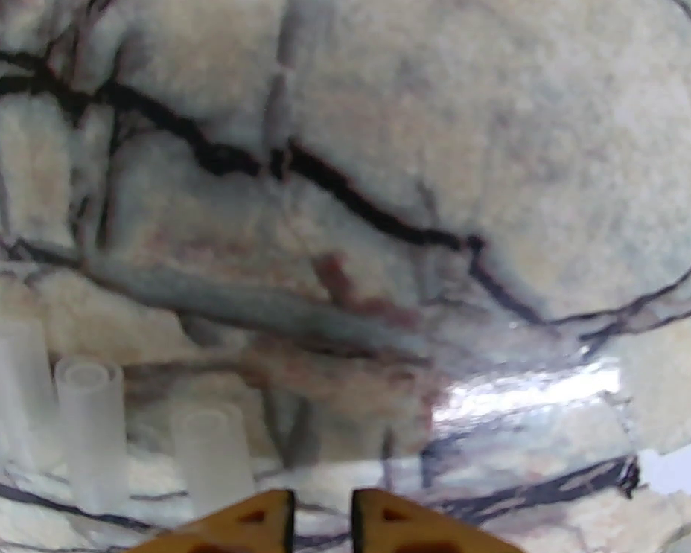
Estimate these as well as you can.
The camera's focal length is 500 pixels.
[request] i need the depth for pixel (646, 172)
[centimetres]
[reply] Around 8.7 cm
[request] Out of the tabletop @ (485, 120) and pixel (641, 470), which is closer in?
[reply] The tabletop @ (485, 120)
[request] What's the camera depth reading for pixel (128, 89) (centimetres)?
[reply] Around 8.2 cm
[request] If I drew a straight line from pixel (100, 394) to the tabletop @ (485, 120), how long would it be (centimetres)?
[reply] Around 9.2 cm
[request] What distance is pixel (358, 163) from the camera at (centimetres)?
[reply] Around 8.7 cm
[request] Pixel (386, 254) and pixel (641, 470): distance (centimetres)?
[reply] Around 9.7 cm
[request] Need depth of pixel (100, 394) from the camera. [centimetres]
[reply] Around 9.0 cm
